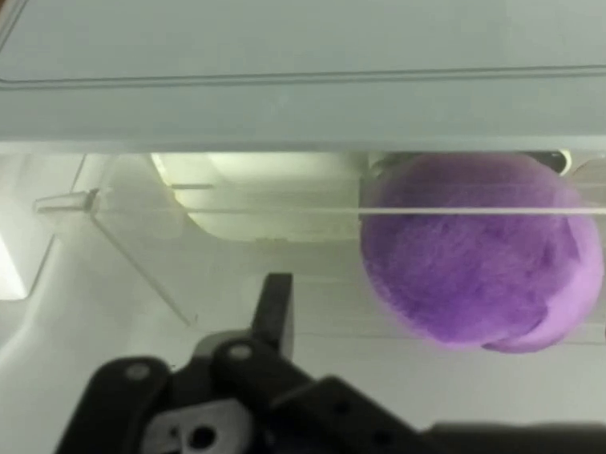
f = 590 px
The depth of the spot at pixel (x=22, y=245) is 0.21 m.
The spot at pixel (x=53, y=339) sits 0.24 m from the camera.
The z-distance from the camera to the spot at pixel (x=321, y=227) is 0.27 m.
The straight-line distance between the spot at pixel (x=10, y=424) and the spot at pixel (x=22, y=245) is 0.07 m.
